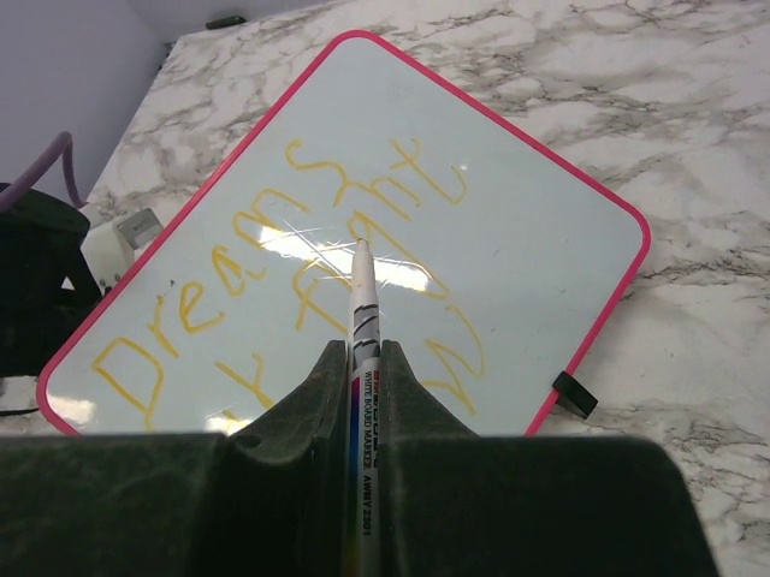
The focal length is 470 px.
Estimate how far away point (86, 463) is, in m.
0.03
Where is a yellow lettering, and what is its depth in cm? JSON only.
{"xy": [148, 409], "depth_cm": 29.6}
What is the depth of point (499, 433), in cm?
30.3
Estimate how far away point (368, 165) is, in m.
0.34
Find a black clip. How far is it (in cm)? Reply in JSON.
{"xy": [575, 399], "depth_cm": 30.5}
